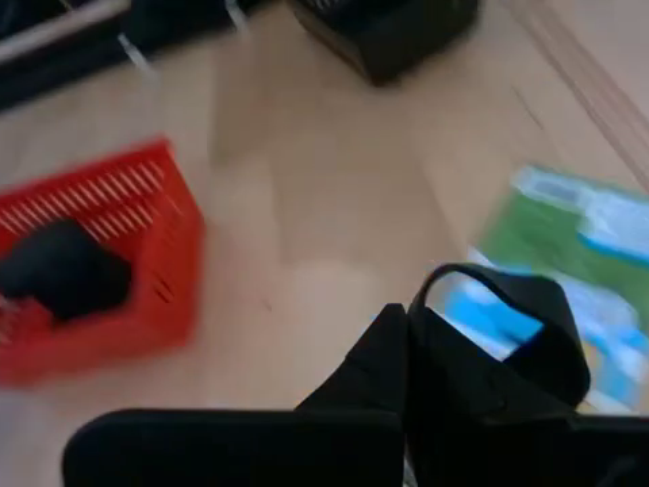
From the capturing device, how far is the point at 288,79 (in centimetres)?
34.1

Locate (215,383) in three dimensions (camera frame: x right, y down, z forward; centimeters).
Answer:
(-5.3, 6.9, 22.1)

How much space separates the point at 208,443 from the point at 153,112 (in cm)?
38.8

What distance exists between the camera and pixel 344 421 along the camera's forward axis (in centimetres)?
3.5

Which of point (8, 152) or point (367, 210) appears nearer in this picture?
point (367, 210)

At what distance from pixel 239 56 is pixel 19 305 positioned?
0.250 metres

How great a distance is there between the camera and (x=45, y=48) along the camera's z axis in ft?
1.595

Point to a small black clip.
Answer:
(556, 355)

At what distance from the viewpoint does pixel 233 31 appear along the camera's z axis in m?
0.408

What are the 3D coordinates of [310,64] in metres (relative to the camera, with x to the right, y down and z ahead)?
(-0.010, -0.139, 0.342)

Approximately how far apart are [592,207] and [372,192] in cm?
11.7

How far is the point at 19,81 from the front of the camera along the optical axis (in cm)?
46.9

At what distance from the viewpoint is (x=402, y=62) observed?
28.6 cm

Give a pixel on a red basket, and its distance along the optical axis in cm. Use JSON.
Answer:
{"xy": [89, 290], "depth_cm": 25.1}

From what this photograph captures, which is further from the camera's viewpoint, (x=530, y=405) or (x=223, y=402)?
(x=223, y=402)

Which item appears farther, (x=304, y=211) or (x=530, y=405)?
(x=304, y=211)

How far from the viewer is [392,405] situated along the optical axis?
5.9 cm

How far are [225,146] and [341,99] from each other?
90 millimetres

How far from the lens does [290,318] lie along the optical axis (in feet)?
0.744
